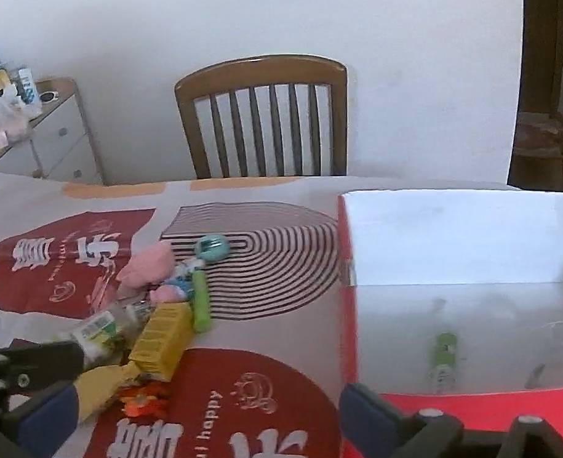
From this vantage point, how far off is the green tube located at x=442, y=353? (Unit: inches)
14.3 in.

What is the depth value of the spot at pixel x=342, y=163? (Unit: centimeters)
128.7 cm.

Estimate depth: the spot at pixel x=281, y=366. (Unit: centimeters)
38.4 cm.

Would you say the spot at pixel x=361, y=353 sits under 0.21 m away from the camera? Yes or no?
No.

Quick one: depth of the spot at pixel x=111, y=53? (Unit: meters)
1.164 m.

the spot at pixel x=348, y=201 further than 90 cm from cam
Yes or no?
No.

